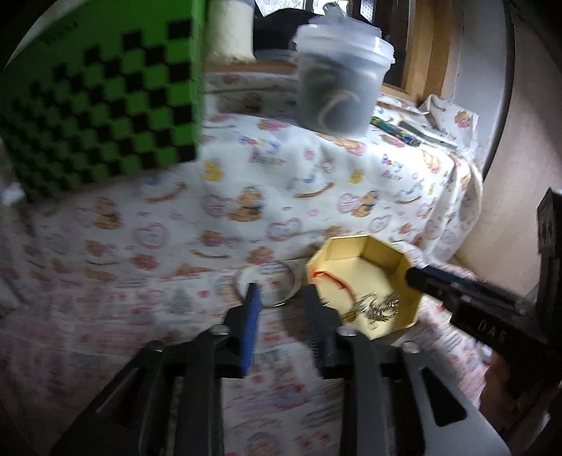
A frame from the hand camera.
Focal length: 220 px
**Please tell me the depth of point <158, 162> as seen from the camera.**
116 mm

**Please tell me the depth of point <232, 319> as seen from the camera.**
88 mm

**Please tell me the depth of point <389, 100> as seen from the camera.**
250 mm

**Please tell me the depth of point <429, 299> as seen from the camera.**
218 mm

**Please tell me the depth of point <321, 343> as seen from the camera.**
74 mm

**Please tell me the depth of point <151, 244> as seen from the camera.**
185 mm

